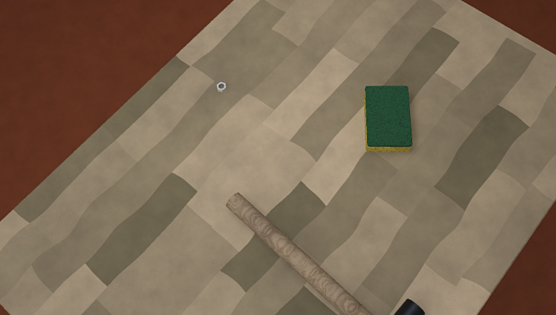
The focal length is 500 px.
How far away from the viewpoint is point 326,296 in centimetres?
60.8

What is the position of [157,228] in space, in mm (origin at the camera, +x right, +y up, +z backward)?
(-161, -95, -673)

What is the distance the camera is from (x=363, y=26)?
779 millimetres

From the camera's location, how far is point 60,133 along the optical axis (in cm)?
174.1

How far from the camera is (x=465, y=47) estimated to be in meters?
0.76

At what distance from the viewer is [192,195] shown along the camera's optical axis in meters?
0.69

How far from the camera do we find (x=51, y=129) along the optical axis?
1749mm

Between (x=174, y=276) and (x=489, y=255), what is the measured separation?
1.322ft

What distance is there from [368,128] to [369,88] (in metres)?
0.06

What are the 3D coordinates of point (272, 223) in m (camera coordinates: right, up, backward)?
(-0.007, -0.086, -0.652)

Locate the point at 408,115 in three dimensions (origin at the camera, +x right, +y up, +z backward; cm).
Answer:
(17.9, 5.7, -69.0)

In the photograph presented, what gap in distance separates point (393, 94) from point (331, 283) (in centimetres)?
27.5

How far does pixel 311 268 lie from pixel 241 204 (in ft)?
0.40

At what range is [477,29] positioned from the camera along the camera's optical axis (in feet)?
2.51

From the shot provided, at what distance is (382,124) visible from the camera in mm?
687

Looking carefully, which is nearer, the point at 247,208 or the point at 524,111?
the point at 247,208

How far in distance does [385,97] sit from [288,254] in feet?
0.85

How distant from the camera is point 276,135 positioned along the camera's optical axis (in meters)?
0.72

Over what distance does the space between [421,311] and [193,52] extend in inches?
19.38
